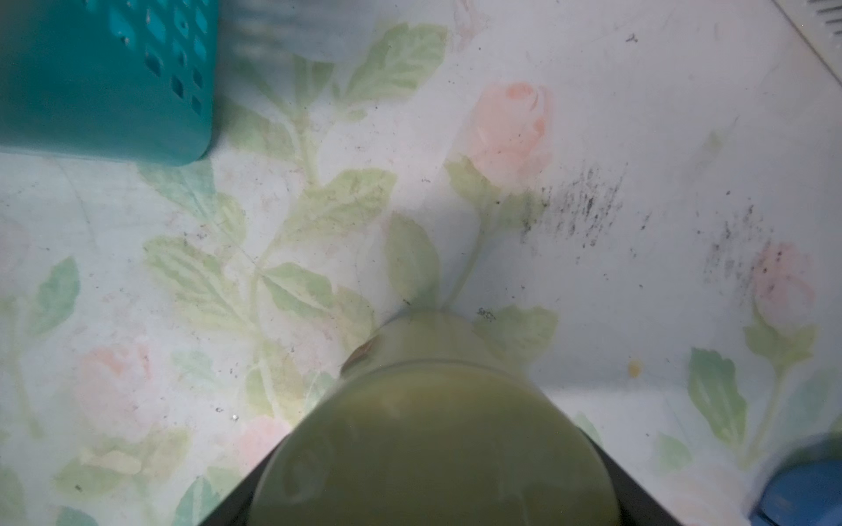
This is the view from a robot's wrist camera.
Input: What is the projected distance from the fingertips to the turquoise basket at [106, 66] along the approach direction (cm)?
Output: 3.2
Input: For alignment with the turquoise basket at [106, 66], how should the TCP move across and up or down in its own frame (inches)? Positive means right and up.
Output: [-3.4, 3.9]
